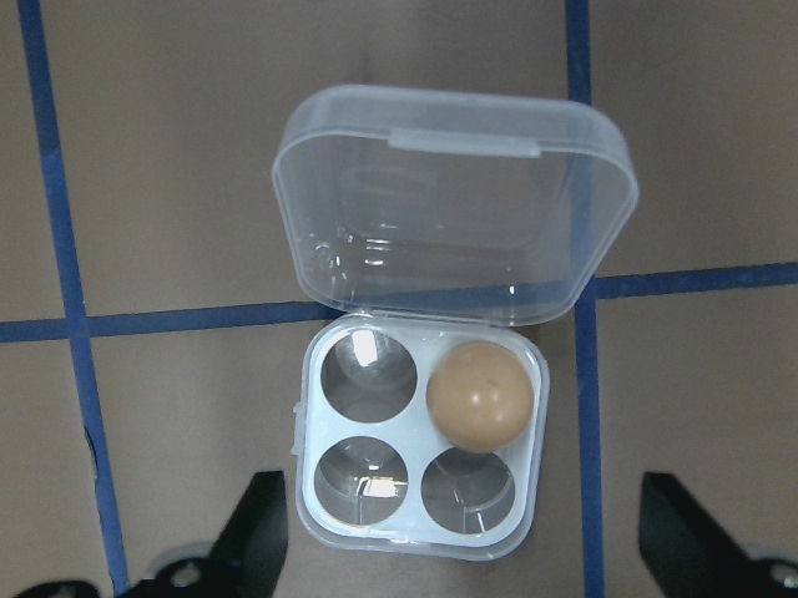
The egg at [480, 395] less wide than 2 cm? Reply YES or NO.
NO.
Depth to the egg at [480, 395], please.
21.7 cm.
